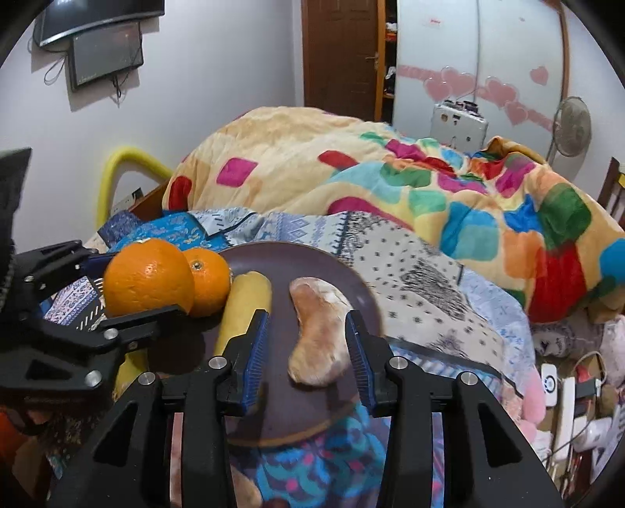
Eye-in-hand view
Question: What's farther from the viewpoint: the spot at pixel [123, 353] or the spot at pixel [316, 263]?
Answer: The spot at pixel [316, 263] is the farther one.

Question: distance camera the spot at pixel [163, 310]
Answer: Maybe 11.2cm.

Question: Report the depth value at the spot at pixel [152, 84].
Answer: 85.7cm from the camera.

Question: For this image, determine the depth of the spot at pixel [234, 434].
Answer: Maybe 11.5cm.

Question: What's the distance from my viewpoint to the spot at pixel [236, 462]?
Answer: I'd estimate 11.4cm.

